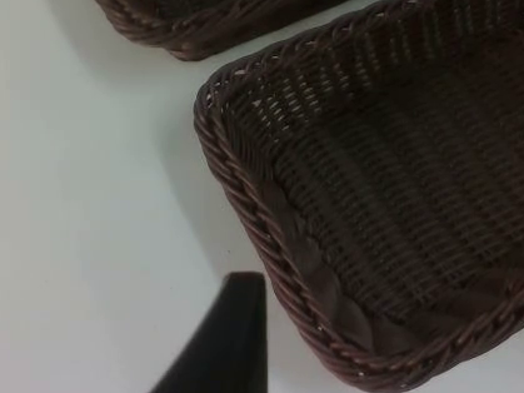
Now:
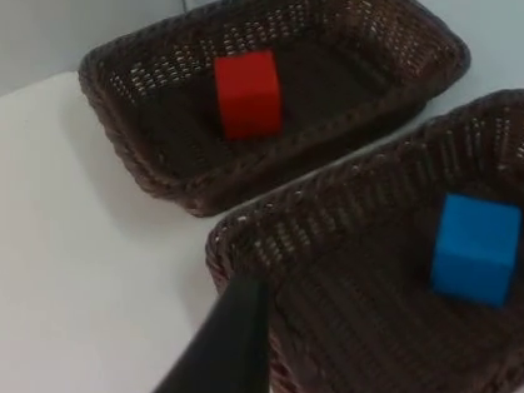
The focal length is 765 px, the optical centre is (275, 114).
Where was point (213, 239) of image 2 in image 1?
[204, 97]
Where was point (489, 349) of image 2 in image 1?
[522, 240]
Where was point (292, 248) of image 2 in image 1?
[297, 108]
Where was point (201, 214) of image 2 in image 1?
[190, 58]
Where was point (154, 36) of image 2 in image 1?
out of view
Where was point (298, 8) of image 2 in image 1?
out of view
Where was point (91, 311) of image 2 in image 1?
[54, 167]
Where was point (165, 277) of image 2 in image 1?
[143, 131]
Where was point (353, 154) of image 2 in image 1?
out of view
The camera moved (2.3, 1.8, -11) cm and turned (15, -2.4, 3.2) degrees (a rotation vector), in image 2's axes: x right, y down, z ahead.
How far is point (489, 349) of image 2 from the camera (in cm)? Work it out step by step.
In image 1: (522, 240)
Lens distortion: small
Without the rotation = (522, 240) rotated by (-15, 2.4, -3.2) degrees = (593, 447)
Shift in x = 593 - 489 = 104 px
Pixels from centre = 593 - 275 = 318 px
Depth = (focal length × move right - pixels from centre × move ahead) / shift = (765 × 2.3 - 318 × (-11)) / 104 = (1759.5 - (-3498)) / 104 = 5257.5 / 104 = 50.6 cm
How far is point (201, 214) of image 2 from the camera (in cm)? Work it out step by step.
In image 1: (190, 58)
Lens distortion: small
Without the rotation = (190, 58) rotated by (-15, 2.4, -3.2) degrees = (224, 264)
Shift in y = 264 - 214 = 50 px
Pixels from centre = 264 - 114 = 150 px
Depth = (focal length × move down - pixels from centre × move ahead) / shift = (765 × 1.8 - 150 × (-11)) / 50 = (1377 - (-1650)) / 50 = 3027 / 50 = 60.5 cm
